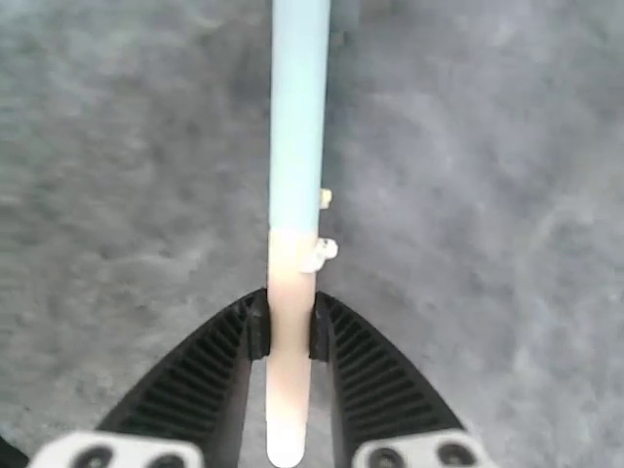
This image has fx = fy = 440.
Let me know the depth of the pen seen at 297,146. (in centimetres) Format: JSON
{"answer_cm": 10}
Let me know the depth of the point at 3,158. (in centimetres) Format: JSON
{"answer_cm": 12}
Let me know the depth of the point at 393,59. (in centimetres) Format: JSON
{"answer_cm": 11}
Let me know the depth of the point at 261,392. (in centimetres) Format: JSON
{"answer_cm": 15}
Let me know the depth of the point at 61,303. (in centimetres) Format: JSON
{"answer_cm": 13}
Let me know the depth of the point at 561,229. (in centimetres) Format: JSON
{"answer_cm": 12}
